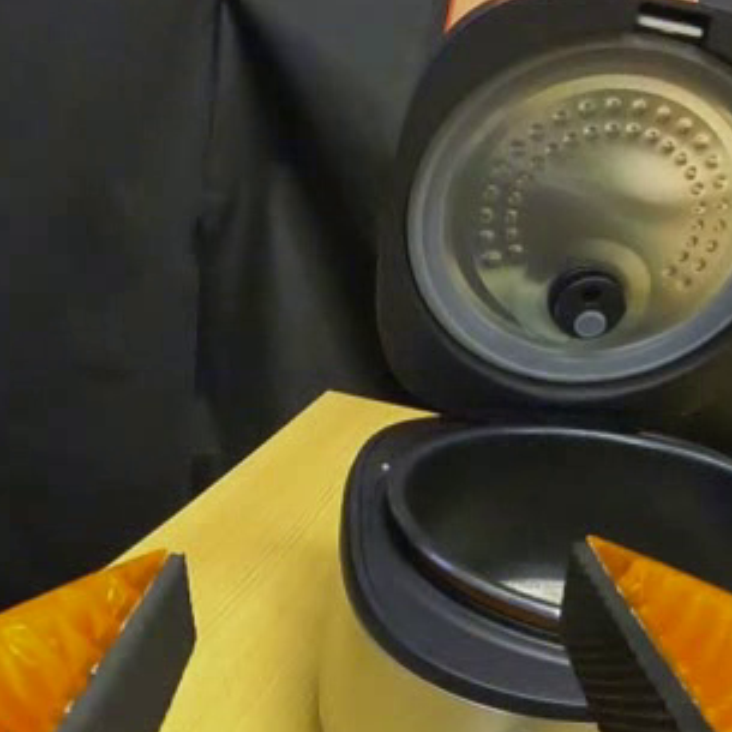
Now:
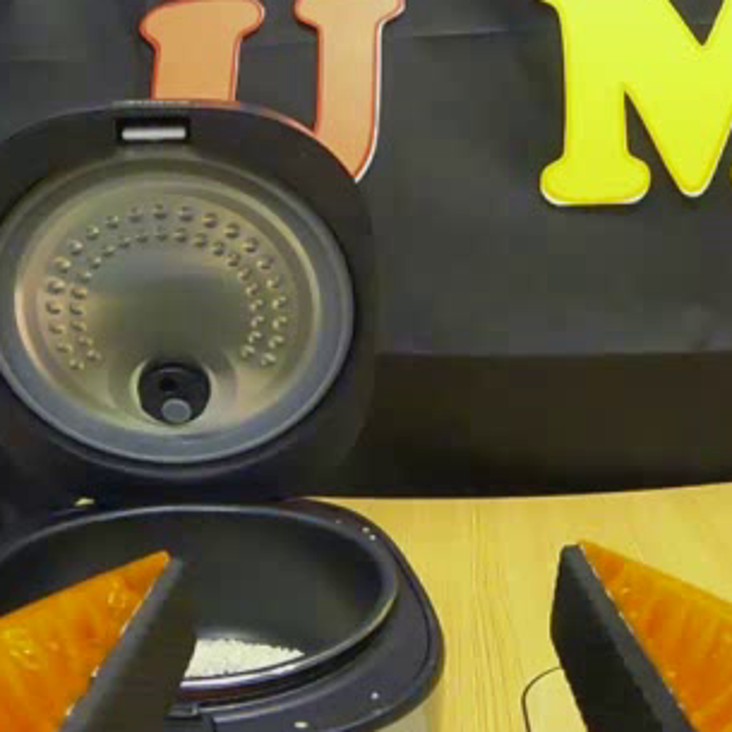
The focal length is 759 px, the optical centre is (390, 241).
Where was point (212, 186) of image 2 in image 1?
[696, 91]
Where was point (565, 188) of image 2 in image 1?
out of view
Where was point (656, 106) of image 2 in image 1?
out of view
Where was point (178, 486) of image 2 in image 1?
[554, 406]
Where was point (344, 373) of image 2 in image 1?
out of view
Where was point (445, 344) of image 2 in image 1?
hidden
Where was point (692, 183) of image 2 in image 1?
out of view
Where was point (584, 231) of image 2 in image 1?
out of view
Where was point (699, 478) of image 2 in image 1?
out of view
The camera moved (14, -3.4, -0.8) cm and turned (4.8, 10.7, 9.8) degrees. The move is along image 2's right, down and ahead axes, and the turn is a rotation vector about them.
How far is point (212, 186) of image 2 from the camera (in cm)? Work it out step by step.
Same point in image 1: (696, 91)
Lens distortion: too large to triangulate
Depth ~ 32.8 cm
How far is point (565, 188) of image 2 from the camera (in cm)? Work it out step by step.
Same point in image 1: out of view, so can't triangulate
Depth ~ 69.1 cm
